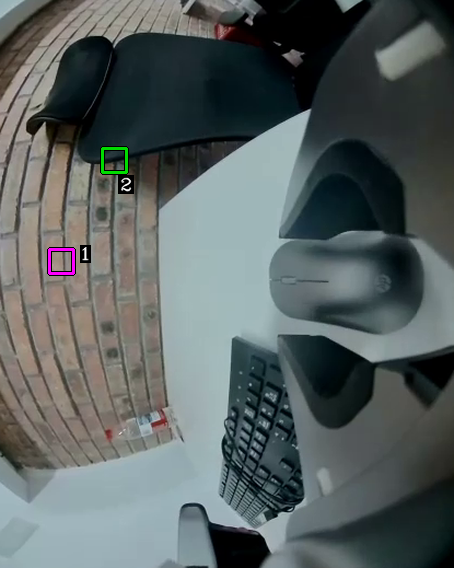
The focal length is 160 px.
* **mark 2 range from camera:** 212 mm
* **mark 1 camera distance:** 271 mm
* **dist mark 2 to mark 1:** 264 mm
